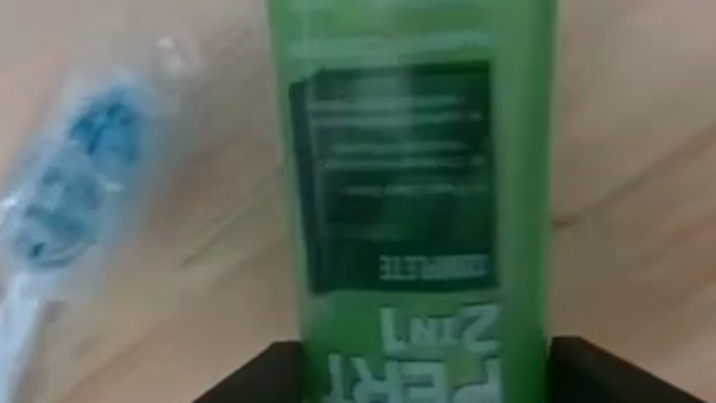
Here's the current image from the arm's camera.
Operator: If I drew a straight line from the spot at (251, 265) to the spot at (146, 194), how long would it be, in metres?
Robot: 0.021 m
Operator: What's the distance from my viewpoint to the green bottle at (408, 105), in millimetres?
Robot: 84 mm
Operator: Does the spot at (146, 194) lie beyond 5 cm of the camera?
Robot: yes
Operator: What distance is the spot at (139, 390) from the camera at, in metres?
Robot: 0.131 m
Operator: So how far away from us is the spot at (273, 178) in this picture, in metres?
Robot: 0.121 m
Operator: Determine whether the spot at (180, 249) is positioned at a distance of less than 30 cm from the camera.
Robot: yes
